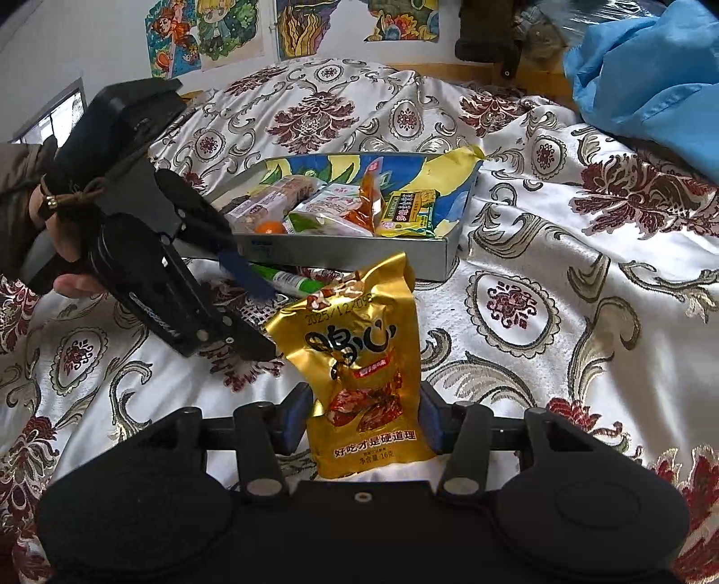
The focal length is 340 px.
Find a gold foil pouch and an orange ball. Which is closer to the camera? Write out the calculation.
Gold foil pouch: at (350, 337), depth ≈ 12.9 cm
Orange ball: at (268, 226), depth ≈ 31.0 cm
Comparison: 12.9 < 31.0
Closer to the camera: gold foil pouch
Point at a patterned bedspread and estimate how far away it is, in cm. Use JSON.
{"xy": [578, 301], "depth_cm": 18.7}
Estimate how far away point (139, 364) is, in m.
0.225
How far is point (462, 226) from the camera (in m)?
0.279
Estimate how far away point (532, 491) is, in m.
0.050
